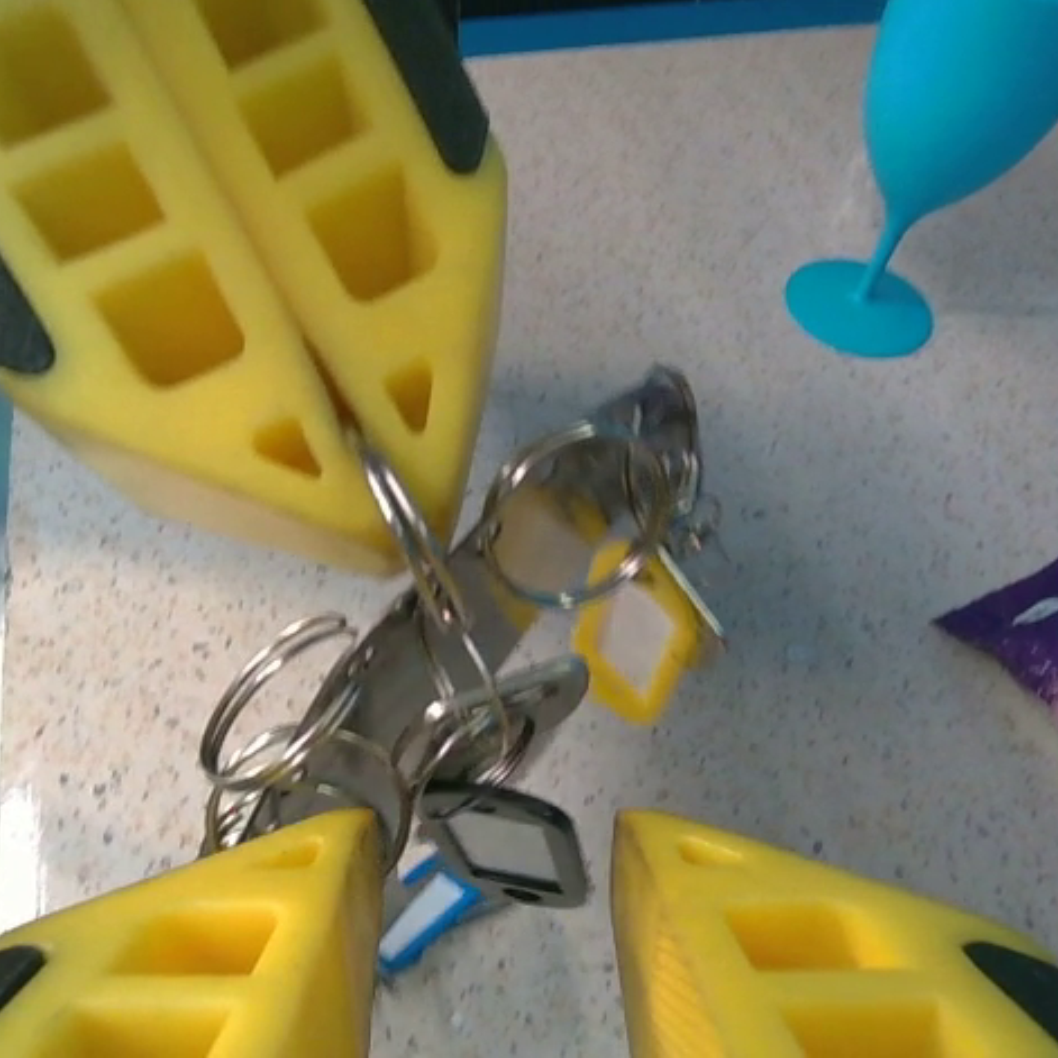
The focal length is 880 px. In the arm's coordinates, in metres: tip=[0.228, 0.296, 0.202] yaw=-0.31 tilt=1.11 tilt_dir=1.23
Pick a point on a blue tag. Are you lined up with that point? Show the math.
Blue tag: at (418, 924)
Where the gripper would land if lowered straight down: below the picture
Error right in the picture ~ -0.010 m
Error up in the picture ~ 0.037 m
Picture right, in the arm's axes = (cos(yaw), sin(yaw)) = (cos(-0.31), sin(-0.31)) = (0.952, -0.305)
Picture up, in the arm's axes = (-sin(yaw), cos(yaw)) = (0.305, 0.952)
Move = error right * picture right + error up * picture up = -0.010 * (0.952, -0.305) + 0.037 * (0.305, 0.952) = (0.002, 0.038) m
Goal = tip + move = (0.228, 0.296) + (0.002, 0.038) = (0.230, 0.334) m
Distance to move = sqrt(0.002**2 + 0.038**2) = 0.038 m
Lined up (within 0.02 m)? 0.038 >= 0.02, so no
